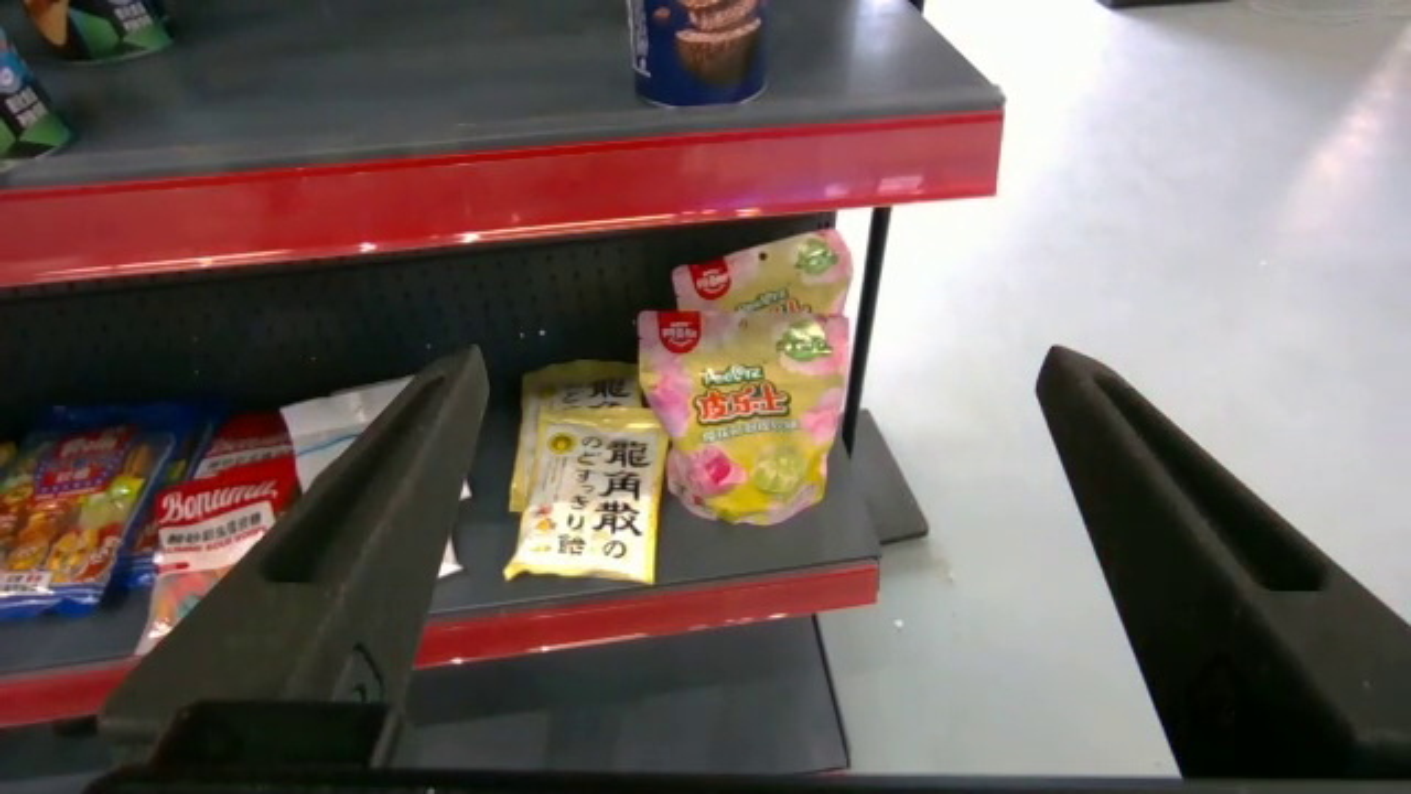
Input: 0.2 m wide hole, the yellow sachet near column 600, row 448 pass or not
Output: Yep
